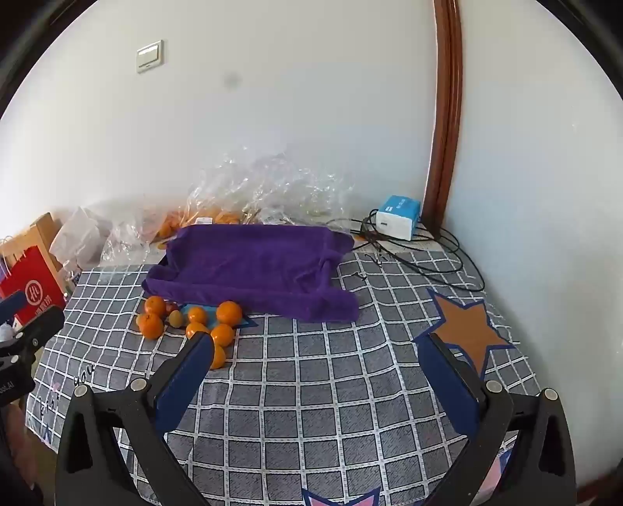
A string stretched from pixel 437,359 to the purple towel at pixel 253,265 would measure 40.0 cm.
The estimated depth of pixel 279,328 from the camera is 33.6 cm.
Of the purple towel at pixel 253,265 and pixel 270,223, the camera is farther from pixel 270,223.
Comparing pixel 109,271 with pixel 437,359, the nearer to the camera is pixel 437,359.
The range from the camera to pixel 324,187 is 51.7 cm.
Measured from the camera, the closer of pixel 436,210 and pixel 263,245 is pixel 263,245.
The direct distance between pixel 436,210 and pixel 279,328 works out to 57.0 cm.
